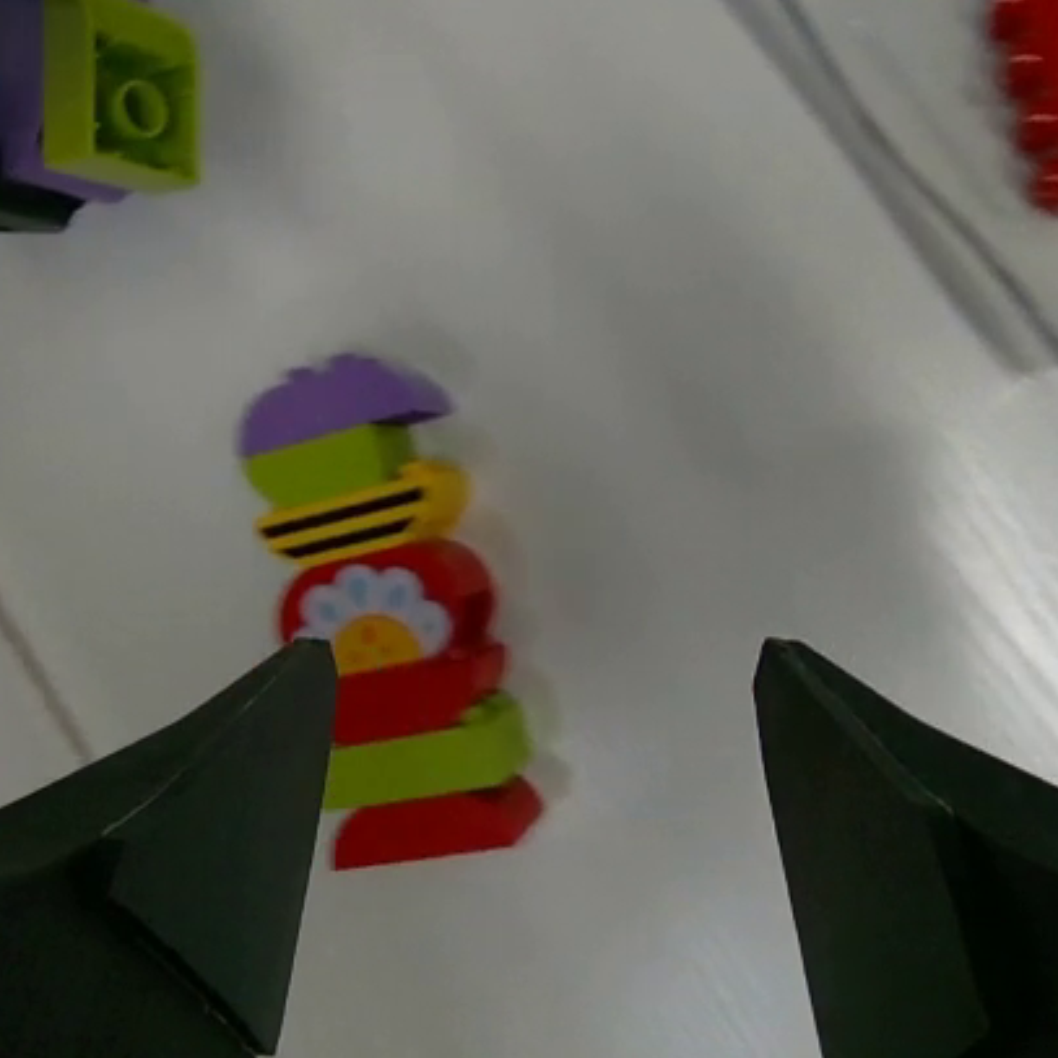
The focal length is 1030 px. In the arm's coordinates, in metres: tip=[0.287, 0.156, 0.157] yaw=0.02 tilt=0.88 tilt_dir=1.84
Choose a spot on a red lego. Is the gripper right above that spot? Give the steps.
Red lego: at (1054, 24)
Where the gripper would land: (710, 584)
Offset right in the image ≈ 0.092 m
Offset up in the image ≈ 0.142 m
Image right, in the arm's axes = (cos(yaw), sin(yaw)) = (cos(0.02), sin(0.02)) = (1.000, 0.020)
Image up, in the arm's axes = (-sin(yaw), cos(yaw)) = (-0.020, 1.000)
Move = offset right * image right + offset up * image up = 0.092 * (1.000, 0.020) + 0.142 * (-0.020, 1.000) = (0.089, 0.144) m
Goal = tip + move = (0.287, 0.156) + (0.089, 0.144) = (0.376, 0.300) m
Distance to move = sqrt(0.089^2 + 0.144^2) = 0.169 m
Lined up (within 0.02 m)? 0.169 >= 0.02, so no
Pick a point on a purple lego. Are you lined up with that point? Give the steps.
Purple lego: at (354, 391)
Where the gripper would land: (710, 584)
Offset right in the image ≈ -0.103 m
Offset up in the image ≈ 0.060 m
Image right, in the arm's axes = (cos(yaw), sin(yaw)) = (cos(0.02), sin(0.02)) = (1.000, 0.020)
Image up, in the arm's axes = (-sin(yaw), cos(yaw)) = (-0.020, 1.000)
Move = offset right * image right + offset up * image up = -0.103 * (1.000, 0.020) + 0.060 * (-0.020, 1.000) = (-0.104, 0.058) m
Goal = tip + move = (0.287, 0.156) + (-0.104, 0.058) = (0.183, 0.214) m
Distance to move = sqrt((-0.104)^2 + 0.058^2) = 0.119 m
Lined up (within 0.02 m)? 0.119 >= 0.02, so no
